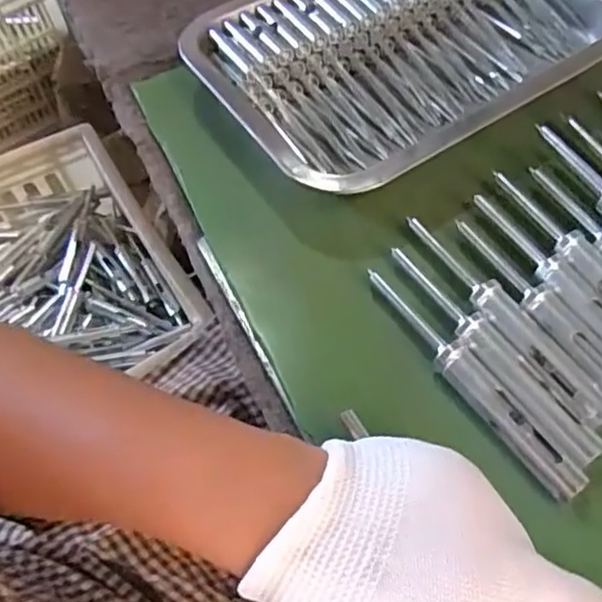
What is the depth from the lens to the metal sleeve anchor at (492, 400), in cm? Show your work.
Edges: (370, 270), (576, 494)
Real span across the line of sight ≈ 14.7 cm
Apparent span = sqrt((576 - 370)^2 + (494 - 270)^2) = 304 px
Focal length ≈ 650 px
Distance from the camera = focal length * real span / apparent span = 650 * 14.7 / 304 = 31.4 cm
